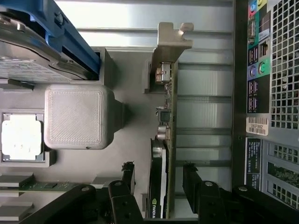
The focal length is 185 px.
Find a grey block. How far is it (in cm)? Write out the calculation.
Pixel: (79, 119)
Edge pixels: (84, 84), (84, 149)
Apparent size = 149 - 84 = 65 px
Actual size ≈ 2.8 cm
Depth = focal length × actual size / apparent size = 185 × 2.8 / 65 = 8.0 cm
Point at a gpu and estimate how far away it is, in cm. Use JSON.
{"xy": [167, 117], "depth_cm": 14.5}
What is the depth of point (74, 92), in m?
0.078
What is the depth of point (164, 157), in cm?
14.3
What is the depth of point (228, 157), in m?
0.226
